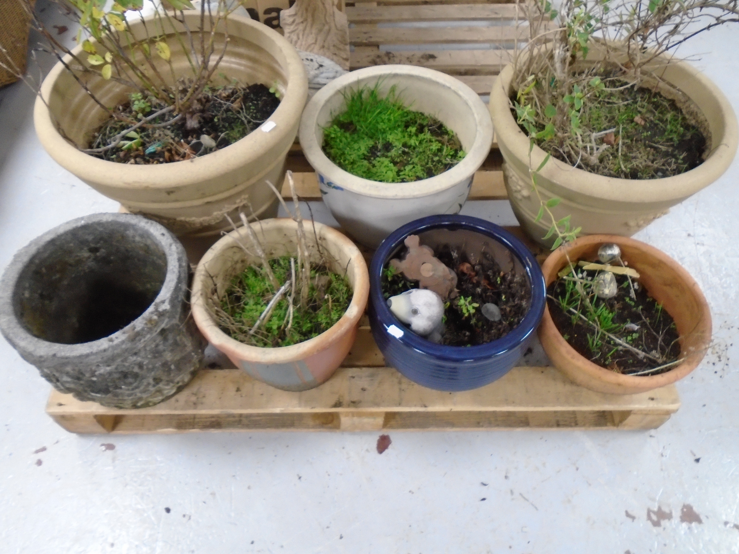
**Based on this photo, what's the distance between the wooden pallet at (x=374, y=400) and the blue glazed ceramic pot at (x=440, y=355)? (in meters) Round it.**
Roughly 0.2 m

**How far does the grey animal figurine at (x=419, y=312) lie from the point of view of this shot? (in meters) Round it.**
Roughly 1.1 m

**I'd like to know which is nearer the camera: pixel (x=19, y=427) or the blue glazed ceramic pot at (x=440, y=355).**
The blue glazed ceramic pot at (x=440, y=355)

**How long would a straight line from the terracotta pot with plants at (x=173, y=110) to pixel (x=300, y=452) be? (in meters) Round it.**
Roughly 0.7 m

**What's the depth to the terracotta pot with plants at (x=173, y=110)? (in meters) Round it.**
Roughly 1.3 m

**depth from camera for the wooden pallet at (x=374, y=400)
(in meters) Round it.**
Roughly 1.2 m

